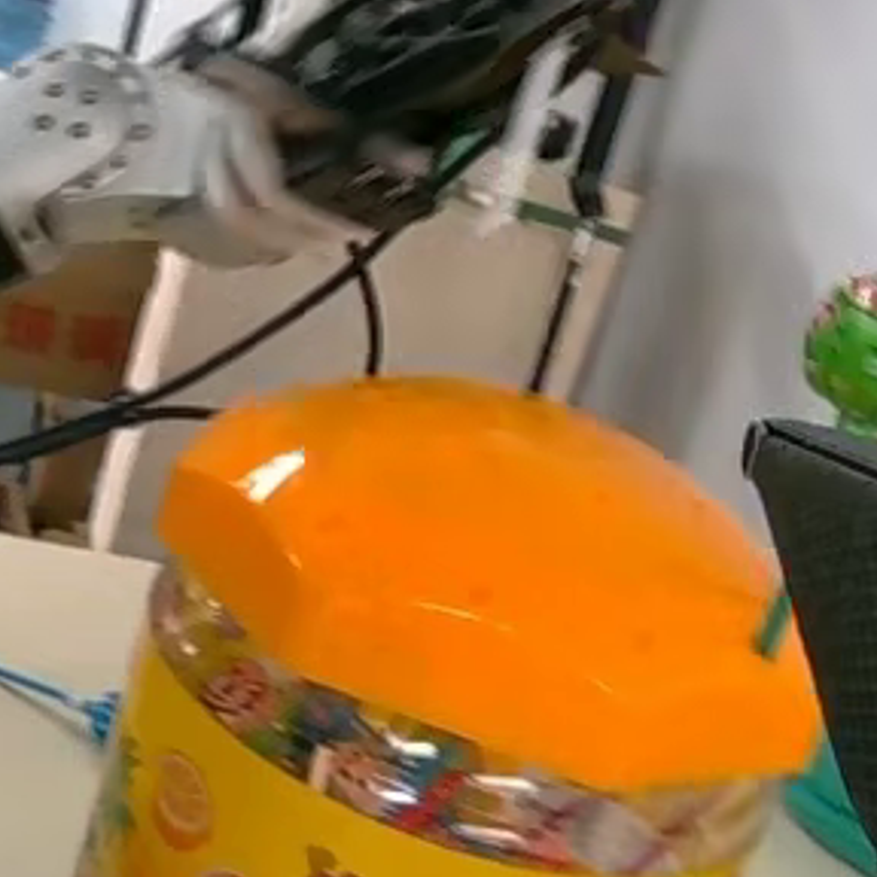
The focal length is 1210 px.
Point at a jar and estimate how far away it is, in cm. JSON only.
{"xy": [449, 750], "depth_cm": 21.1}
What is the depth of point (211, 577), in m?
0.24
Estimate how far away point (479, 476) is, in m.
0.24
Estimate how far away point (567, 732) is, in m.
0.21
